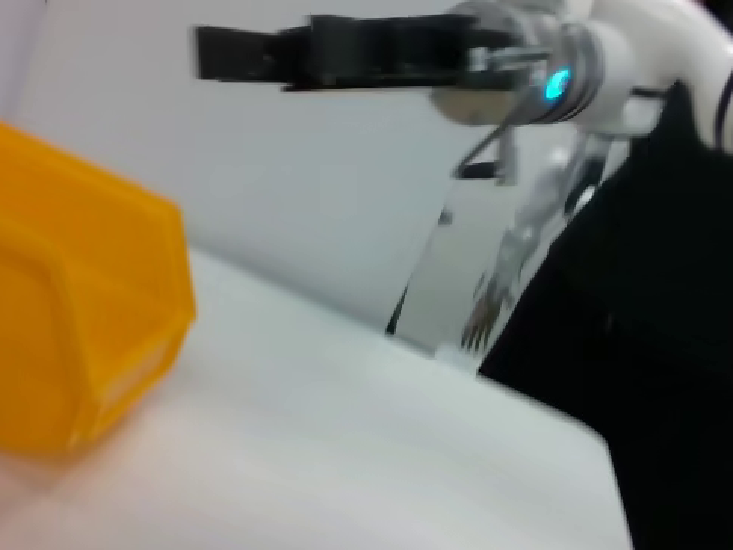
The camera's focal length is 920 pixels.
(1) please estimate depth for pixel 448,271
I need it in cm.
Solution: 276.9 centimeters.
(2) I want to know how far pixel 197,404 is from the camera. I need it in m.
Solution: 0.572 meters.
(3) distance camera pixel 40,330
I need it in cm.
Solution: 40.7 centimeters.
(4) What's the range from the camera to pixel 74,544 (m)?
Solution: 0.405 meters.
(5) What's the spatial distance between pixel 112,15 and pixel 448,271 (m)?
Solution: 2.023 meters.
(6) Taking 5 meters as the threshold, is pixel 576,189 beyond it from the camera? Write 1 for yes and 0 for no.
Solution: 0
